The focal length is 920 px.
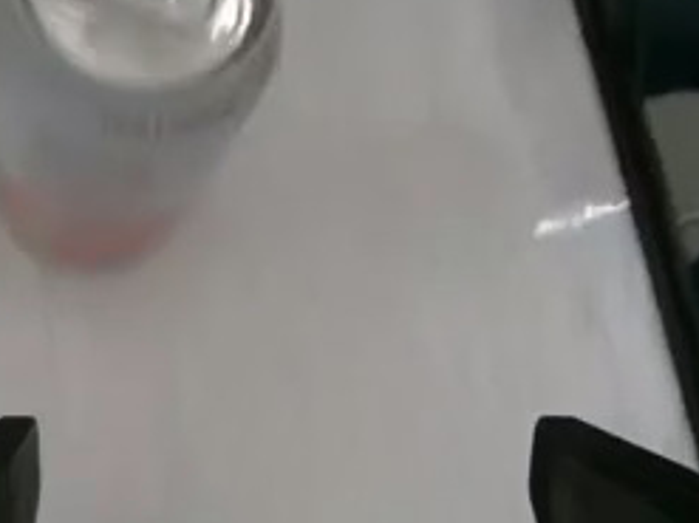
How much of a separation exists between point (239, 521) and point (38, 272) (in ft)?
0.332

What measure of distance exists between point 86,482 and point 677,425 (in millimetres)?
216

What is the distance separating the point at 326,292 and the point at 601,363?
107 mm

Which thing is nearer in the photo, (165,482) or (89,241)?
(89,241)

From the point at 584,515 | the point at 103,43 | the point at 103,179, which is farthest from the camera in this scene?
the point at 103,179

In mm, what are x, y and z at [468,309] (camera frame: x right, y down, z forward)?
(40, 17, 335)

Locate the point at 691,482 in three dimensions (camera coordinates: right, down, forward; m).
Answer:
(0.031, 0.021, 0.091)

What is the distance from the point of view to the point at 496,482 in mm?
323

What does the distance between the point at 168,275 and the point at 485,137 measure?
13.3 cm

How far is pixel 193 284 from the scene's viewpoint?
298 mm

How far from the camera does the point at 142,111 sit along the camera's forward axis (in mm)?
177

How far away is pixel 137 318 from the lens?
0.287m

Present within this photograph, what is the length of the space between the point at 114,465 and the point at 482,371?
133mm

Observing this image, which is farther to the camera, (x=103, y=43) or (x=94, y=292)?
(x=94, y=292)

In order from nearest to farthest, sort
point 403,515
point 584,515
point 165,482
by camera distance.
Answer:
point 584,515
point 165,482
point 403,515

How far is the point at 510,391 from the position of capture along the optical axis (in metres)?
0.333

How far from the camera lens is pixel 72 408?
0.273 meters

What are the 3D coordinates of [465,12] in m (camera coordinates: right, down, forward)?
(0.042, -0.095, 0.365)

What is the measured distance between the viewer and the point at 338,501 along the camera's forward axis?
11.79 inches

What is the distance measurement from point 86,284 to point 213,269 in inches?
1.68

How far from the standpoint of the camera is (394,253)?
32.9 cm

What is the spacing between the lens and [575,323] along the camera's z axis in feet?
1.149
